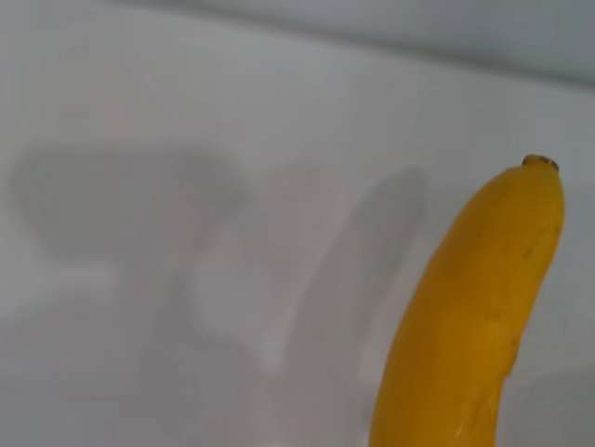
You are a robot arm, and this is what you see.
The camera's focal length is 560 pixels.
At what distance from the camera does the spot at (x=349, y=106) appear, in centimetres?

37.2 centimetres

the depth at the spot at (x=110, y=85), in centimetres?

34.1 centimetres

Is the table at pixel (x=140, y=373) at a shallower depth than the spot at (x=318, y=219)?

Yes

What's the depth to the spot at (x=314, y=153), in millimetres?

353 millimetres

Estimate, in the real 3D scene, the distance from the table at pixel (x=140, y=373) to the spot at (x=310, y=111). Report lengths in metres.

0.188 metres

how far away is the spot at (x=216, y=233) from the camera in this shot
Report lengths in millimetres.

327 millimetres

